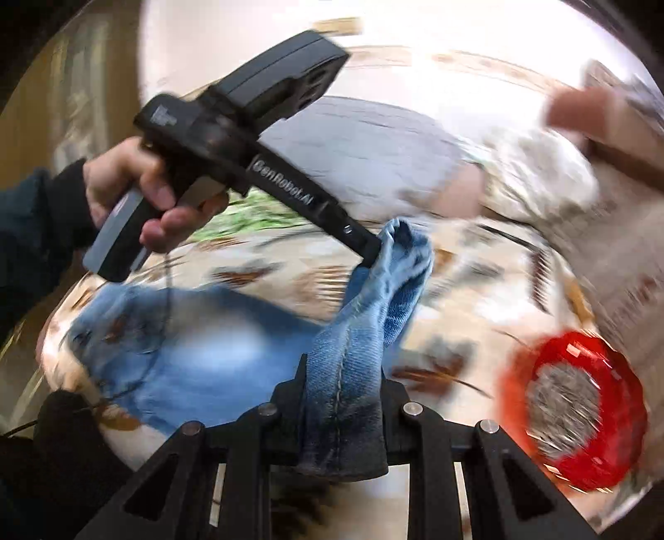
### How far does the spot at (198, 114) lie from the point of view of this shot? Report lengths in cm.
8.2

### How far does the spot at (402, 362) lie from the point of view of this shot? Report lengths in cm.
26.1

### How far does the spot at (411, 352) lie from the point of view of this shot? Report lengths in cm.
27.1

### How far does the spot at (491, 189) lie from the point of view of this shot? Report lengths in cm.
56.4

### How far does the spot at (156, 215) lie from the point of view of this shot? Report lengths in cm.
11.5

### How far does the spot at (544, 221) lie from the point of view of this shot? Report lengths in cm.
50.3

